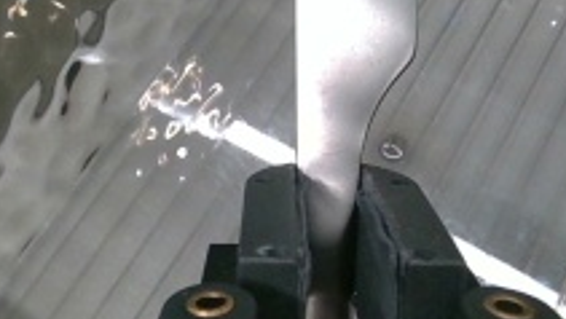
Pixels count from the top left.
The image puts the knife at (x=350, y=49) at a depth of 9.2cm.
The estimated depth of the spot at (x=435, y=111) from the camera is 17.3cm.
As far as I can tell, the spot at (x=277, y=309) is 7.3cm from the camera.
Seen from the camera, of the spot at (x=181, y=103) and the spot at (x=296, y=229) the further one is the spot at (x=181, y=103).
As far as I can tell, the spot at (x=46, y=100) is 14.0cm from the camera.
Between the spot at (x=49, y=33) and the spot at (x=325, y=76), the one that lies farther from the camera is the spot at (x=49, y=33).
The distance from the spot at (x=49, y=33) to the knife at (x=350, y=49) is 7.5cm.
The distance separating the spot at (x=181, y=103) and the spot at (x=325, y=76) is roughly 9.3cm.
